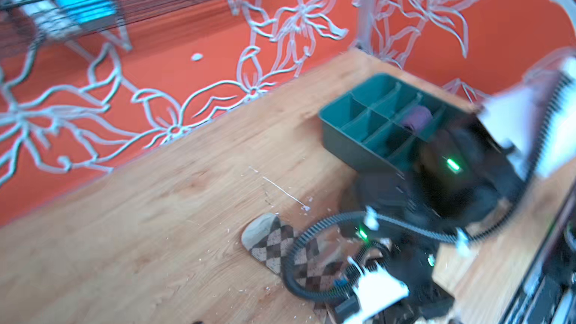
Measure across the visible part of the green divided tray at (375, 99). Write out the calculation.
Physical span ≈ 24.5 cm
Edges: (343, 161), (416, 88)
Span in the image = √((416 - 343)² + (161 - 88)²) = 103 px
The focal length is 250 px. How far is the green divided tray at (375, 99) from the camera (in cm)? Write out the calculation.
Distance from the camera = focal length · physical span / span in the image = 250 · 24.5 / 103 = 59.5 cm
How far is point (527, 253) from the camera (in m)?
0.438
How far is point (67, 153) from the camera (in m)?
0.503
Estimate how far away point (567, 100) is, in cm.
19.2
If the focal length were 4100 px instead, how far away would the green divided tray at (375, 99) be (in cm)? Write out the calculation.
Distance from the camera = focal length · physical span / span in the image = 4100 · 24.5 / 103 = 975.2 cm
